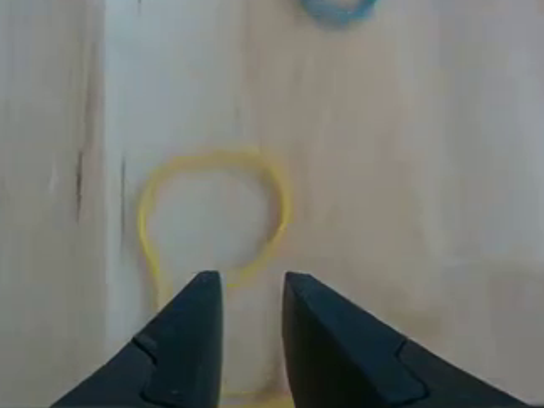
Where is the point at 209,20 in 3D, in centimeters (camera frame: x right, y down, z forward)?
(-2.0, -5.7, 17.0)

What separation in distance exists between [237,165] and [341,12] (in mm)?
61

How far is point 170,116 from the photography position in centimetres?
16.0

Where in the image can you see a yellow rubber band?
(214, 210)

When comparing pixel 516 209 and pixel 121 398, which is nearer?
pixel 121 398

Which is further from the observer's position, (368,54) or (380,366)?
(368,54)

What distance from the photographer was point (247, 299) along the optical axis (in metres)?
0.148

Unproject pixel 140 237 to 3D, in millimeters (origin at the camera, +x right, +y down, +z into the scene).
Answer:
(-37, 9, 149)

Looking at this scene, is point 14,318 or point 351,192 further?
point 351,192

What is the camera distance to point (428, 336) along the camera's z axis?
15.3 centimetres

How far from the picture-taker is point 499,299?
6.23 inches

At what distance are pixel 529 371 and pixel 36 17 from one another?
6.88 inches

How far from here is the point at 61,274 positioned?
14.3cm

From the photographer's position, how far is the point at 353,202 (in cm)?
16.0

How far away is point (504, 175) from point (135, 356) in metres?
0.135

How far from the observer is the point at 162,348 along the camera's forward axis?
0.071m

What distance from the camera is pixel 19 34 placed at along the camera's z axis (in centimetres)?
16.0

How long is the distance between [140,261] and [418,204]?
0.265 feet
